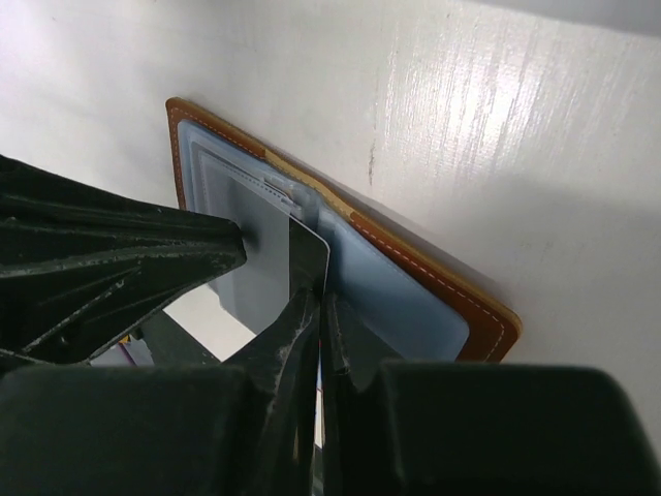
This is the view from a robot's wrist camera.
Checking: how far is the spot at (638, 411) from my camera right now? 0.100m.
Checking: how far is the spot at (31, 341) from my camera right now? 0.139m.
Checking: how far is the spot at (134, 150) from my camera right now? 0.226m.
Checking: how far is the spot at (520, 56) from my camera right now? 0.082m.
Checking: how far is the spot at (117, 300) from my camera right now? 0.153m.
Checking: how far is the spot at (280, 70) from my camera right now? 0.128m.
